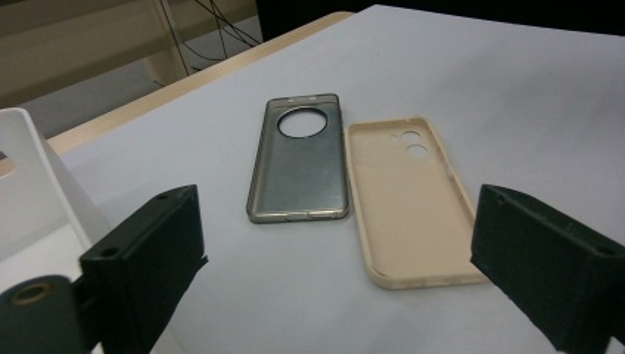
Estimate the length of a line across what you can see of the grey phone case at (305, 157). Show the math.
Physical size: about 8.1 cm
Endpoints: (257, 160), (344, 155)
Apparent size = sqrt((344 - 257)^2 + (160 - 155)^2) = 87 px
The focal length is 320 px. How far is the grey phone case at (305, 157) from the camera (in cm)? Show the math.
Depth = focal length * physical size / apparent size = 320 * 8.1 / 87 = 29.8 cm
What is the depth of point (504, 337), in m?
0.174
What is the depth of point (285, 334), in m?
0.186
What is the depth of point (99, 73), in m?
1.427
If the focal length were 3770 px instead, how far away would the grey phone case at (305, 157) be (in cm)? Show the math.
Depth = focal length * physical size / apparent size = 3770 * 8.1 / 87 = 351.0 cm
